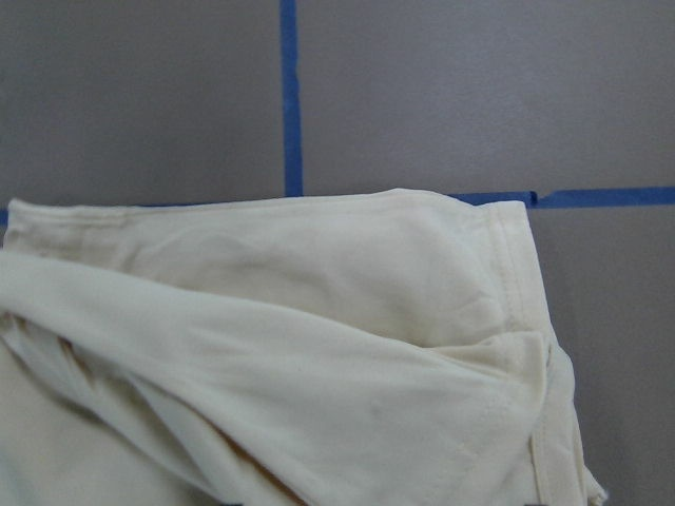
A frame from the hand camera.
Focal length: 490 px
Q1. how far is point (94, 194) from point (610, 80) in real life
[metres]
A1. 0.298

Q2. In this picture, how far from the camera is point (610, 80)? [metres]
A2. 0.277

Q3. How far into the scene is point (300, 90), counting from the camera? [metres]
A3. 0.283

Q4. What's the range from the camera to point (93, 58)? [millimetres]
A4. 292

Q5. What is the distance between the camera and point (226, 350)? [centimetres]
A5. 21.0

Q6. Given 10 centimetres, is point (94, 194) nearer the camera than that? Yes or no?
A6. no

